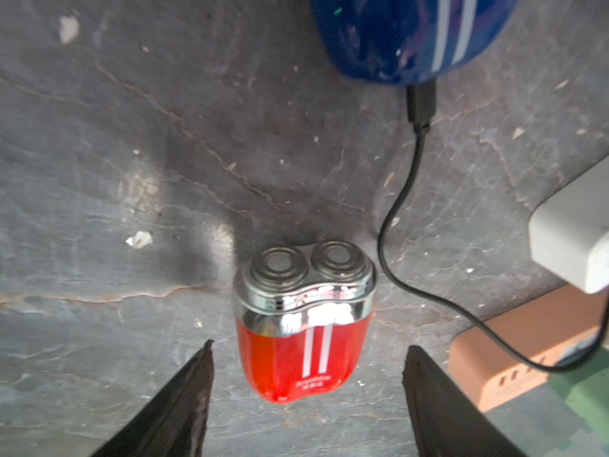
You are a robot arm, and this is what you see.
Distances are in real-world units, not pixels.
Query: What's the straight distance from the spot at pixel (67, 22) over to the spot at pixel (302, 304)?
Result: 97 millimetres
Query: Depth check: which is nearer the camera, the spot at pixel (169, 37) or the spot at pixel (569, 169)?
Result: the spot at pixel (169, 37)
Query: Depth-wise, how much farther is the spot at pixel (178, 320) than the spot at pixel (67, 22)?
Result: 51 millimetres
